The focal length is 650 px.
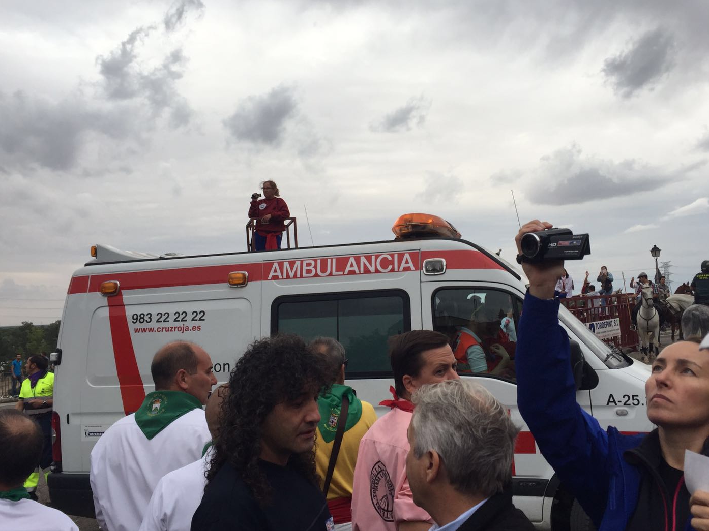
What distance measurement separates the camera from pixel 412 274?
5465 mm

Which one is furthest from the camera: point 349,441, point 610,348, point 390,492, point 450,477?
point 610,348

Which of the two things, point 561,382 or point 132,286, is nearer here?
point 561,382

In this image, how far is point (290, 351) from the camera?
2.14 meters

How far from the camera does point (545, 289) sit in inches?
72.9

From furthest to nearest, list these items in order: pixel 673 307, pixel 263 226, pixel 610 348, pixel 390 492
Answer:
1. pixel 673 307
2. pixel 263 226
3. pixel 610 348
4. pixel 390 492

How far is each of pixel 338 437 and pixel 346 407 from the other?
14 cm

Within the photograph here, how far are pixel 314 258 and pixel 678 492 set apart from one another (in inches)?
166

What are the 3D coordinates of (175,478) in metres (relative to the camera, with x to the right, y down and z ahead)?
(-0.63, 0.75, 2.33)

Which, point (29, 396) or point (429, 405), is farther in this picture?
point (29, 396)

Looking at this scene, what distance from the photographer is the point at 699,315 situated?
4.60m

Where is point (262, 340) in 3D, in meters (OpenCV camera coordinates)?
(-0.31, 0.26, 2.23)

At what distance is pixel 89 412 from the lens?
607 centimetres

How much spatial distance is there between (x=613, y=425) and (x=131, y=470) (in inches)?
136

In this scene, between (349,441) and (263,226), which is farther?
(263,226)

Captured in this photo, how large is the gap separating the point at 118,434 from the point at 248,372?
1312mm

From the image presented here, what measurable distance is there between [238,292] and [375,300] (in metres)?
1.25

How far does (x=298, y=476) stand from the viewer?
2.06 m

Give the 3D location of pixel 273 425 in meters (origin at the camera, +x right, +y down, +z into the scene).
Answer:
(-0.25, 0.49, 2.03)

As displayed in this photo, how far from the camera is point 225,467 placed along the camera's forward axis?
1938mm

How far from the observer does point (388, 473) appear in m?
2.40

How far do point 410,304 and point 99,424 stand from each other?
10.1ft

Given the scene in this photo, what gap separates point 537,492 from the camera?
16.1 feet
